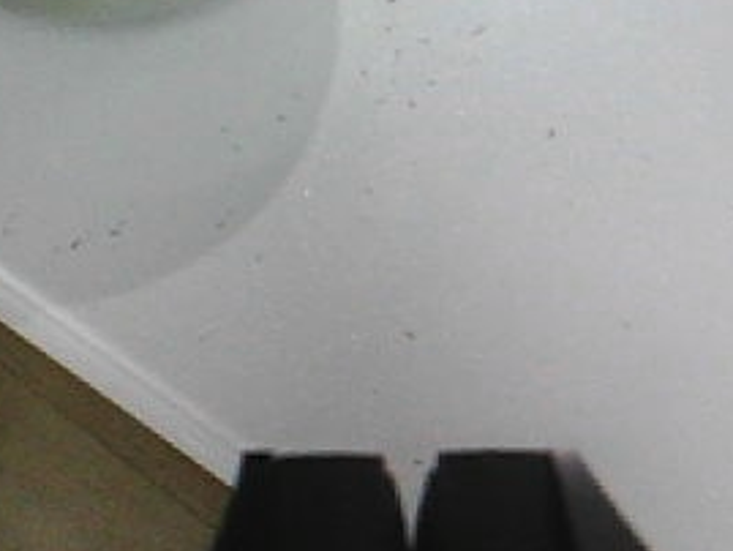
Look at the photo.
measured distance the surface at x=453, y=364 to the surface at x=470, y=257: 26 mm
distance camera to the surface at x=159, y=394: 304 mm
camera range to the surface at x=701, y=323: 309 mm
